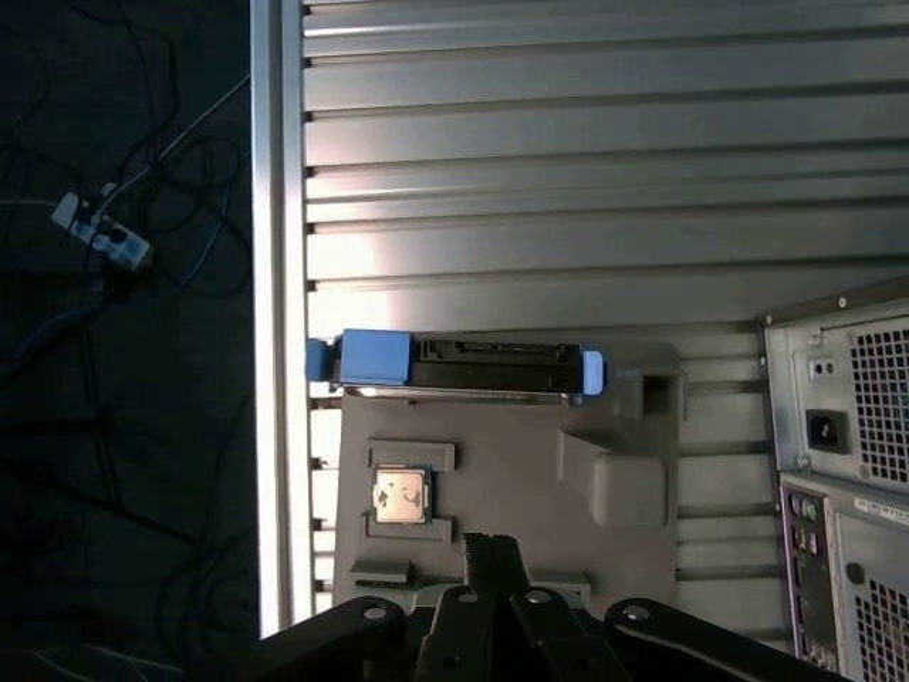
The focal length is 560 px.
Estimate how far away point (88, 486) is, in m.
1.198
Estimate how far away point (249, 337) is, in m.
1.209
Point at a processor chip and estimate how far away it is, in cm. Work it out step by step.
Location: (402, 489)
Edges: (374, 494), (428, 494)
Span in the image = 428 - 374 = 54 px
Actual span ~ 3.3 cm
Depth = focal length * actual span / span in the image = 560 * 3.3 / 54 = 34.2 cm
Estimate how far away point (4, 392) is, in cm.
121.4
